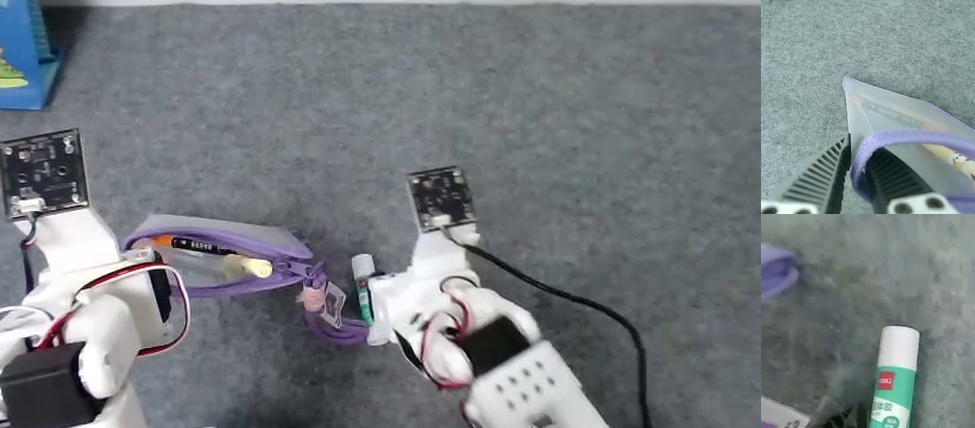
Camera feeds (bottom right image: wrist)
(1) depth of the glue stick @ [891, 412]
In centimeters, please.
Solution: Somewhere near 17.7 cm.
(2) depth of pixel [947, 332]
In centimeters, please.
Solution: Somewhere near 20.1 cm.
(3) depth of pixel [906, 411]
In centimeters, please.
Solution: Somewhere near 17.9 cm.
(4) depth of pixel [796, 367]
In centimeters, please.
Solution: Somewhere near 21.8 cm.
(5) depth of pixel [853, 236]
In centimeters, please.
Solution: Somewhere near 23.9 cm.
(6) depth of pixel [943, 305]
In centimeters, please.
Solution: Somewhere near 20.7 cm.
